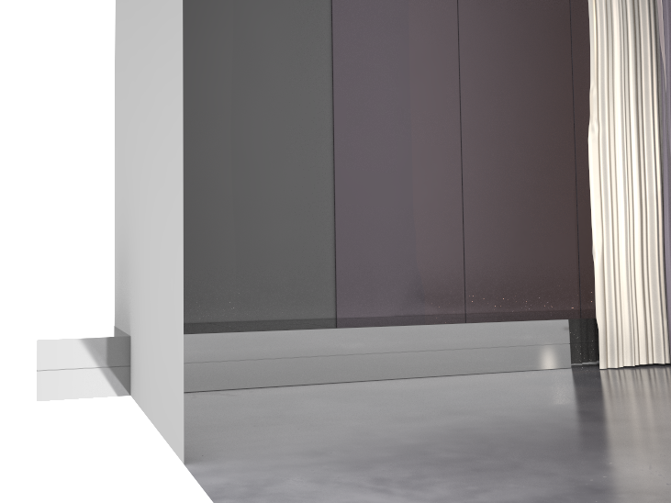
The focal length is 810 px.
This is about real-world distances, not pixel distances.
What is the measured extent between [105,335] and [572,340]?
2.78 meters

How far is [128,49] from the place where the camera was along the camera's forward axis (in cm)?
430

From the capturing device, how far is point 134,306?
13.1ft

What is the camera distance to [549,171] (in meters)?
6.21

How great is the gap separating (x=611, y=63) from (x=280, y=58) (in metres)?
2.17

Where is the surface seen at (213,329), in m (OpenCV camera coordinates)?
(-0.68, 0.43, 4.53)

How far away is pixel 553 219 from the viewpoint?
6.21 metres

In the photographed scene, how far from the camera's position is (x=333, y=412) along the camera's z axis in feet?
11.6

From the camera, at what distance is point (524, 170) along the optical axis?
20.1ft

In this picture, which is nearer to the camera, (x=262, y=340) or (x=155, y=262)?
(x=155, y=262)

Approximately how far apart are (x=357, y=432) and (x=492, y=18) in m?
4.04

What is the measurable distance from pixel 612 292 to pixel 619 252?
0.85ft

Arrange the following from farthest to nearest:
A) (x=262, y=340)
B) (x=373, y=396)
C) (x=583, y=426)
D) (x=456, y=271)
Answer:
(x=456, y=271), (x=262, y=340), (x=373, y=396), (x=583, y=426)

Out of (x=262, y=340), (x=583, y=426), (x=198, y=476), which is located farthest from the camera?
(x=262, y=340)

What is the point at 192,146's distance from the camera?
531 cm

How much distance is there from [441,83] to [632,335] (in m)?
2.24

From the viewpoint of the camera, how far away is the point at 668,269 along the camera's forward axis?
4.99m

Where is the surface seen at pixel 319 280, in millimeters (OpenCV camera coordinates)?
(-107, 197, 5581)

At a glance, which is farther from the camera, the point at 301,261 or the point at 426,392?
the point at 301,261

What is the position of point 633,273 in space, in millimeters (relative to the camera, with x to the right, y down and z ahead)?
(1847, 139, 5029)

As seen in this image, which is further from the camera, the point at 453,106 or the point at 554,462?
the point at 453,106

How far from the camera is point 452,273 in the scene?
19.4 feet

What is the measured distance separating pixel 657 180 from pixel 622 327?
37.9 inches
